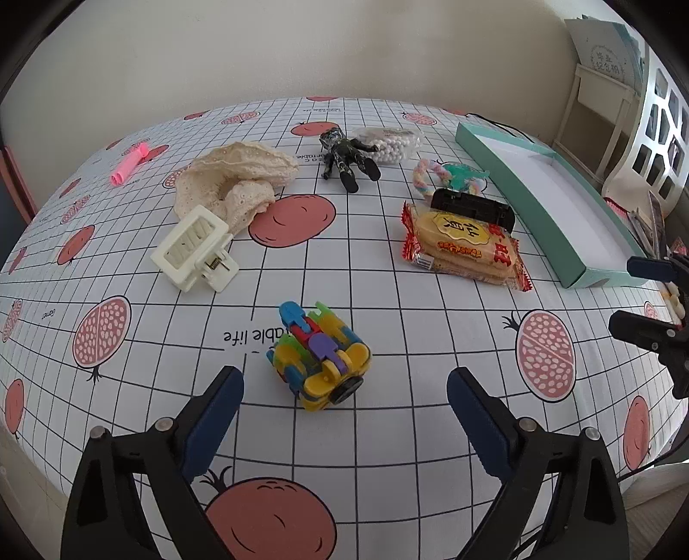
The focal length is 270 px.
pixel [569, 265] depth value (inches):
6
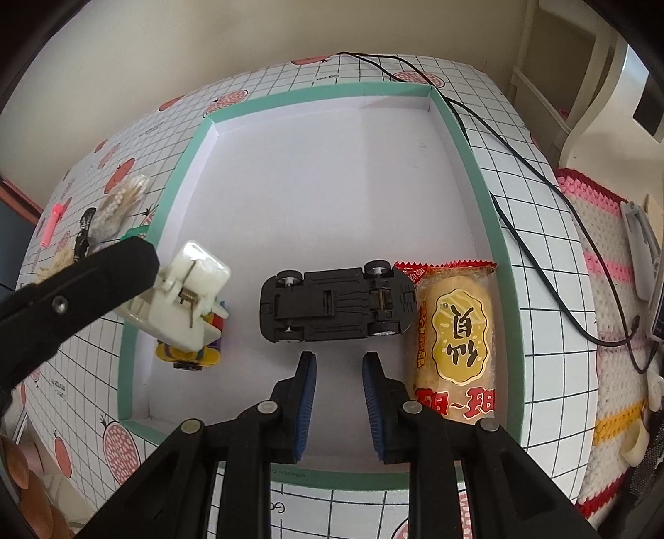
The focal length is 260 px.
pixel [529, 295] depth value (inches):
5
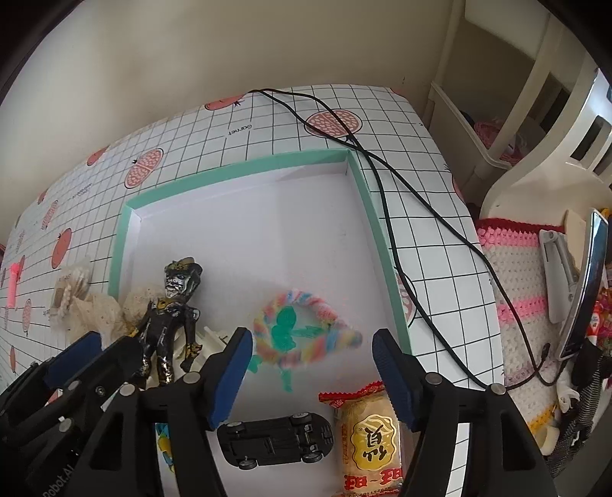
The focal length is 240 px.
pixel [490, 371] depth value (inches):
6
